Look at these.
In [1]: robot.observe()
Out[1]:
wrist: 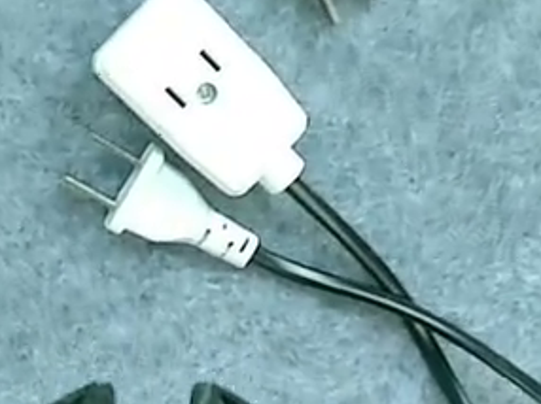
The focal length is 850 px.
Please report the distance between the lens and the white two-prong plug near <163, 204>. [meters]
approx. 0.214 metres
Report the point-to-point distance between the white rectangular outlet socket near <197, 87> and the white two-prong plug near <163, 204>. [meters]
approx. 0.031 metres
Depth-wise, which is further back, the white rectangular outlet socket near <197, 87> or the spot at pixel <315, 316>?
the spot at pixel <315, 316>
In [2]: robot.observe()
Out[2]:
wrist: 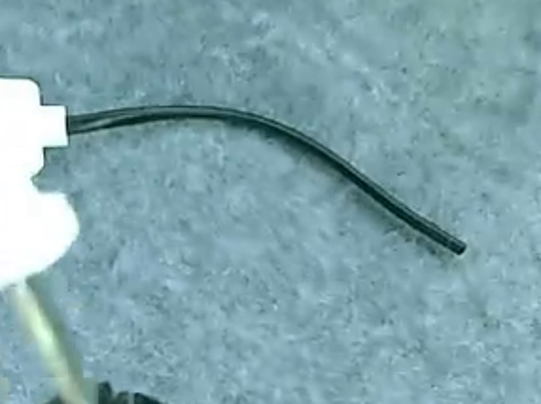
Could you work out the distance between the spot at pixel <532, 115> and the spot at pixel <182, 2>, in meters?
approx. 0.110 metres
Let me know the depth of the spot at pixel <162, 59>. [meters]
approx. 0.252 metres
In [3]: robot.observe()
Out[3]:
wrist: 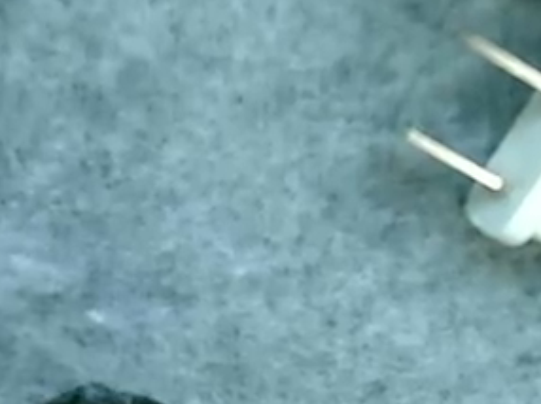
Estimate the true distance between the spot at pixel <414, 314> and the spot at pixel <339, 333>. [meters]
approx. 0.011 metres
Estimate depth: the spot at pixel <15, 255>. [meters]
approx. 0.111 metres
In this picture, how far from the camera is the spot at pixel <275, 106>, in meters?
approx. 0.111 metres
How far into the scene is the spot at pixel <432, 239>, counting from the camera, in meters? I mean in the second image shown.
approx. 0.261 metres
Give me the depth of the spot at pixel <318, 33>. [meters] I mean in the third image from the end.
approx. 0.229 metres
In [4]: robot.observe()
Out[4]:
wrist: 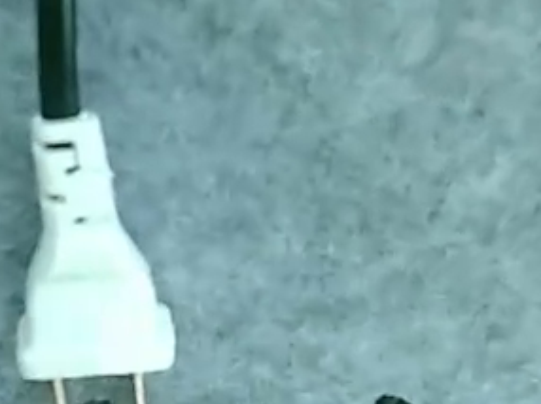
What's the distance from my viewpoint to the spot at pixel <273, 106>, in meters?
approx. 0.131 metres
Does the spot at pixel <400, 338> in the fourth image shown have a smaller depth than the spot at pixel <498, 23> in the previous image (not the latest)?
no
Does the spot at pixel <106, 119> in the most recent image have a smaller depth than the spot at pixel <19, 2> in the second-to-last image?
no
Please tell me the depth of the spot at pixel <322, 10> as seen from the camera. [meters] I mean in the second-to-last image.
approx. 0.110 metres
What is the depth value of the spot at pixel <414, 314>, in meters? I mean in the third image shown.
approx. 0.120 metres
